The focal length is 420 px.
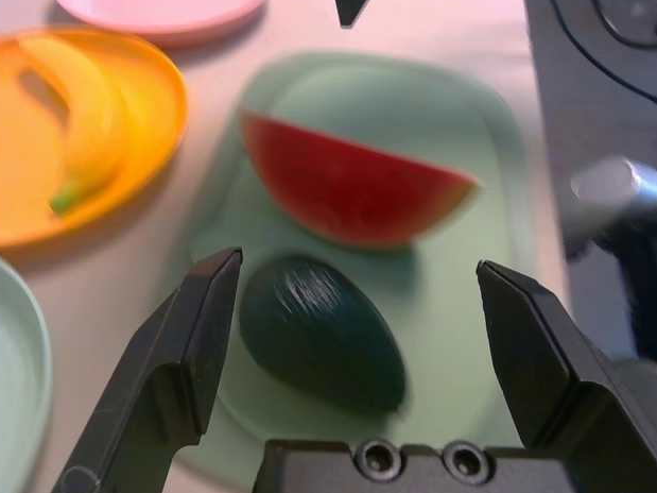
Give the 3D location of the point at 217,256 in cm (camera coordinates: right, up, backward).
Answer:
(-3.0, -0.3, -11.4)

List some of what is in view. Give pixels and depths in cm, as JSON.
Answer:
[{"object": "banana", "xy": [82, 107], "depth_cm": 26.0}]

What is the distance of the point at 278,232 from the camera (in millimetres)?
249

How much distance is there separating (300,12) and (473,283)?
12.07 inches

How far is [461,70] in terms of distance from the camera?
0.340m

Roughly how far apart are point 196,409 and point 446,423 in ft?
0.451

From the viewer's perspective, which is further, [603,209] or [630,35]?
[630,35]

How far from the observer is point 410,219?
8.04 inches

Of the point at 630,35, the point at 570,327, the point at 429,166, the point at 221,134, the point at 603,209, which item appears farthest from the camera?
the point at 630,35

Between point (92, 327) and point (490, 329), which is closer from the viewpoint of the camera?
point (490, 329)

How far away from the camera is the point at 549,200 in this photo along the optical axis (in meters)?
0.264

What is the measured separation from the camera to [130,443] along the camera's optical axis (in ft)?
0.223

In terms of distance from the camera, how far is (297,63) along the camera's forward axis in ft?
1.144

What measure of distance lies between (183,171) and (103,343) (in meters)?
0.121

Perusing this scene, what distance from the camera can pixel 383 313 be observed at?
0.723 feet

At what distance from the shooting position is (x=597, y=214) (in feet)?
1.439

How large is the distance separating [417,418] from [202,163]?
20.5cm

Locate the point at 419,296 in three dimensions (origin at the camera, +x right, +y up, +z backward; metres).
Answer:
(0.049, -0.027, -0.226)
